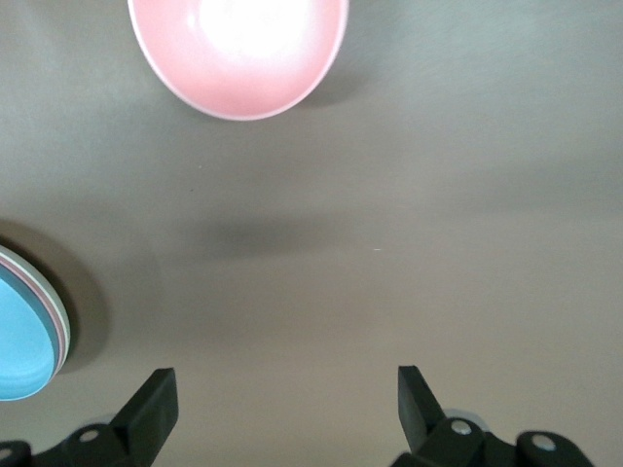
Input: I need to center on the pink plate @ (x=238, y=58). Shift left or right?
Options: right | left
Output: left
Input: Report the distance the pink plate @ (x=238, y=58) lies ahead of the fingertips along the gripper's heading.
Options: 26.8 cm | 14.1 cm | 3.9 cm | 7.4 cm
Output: 14.1 cm
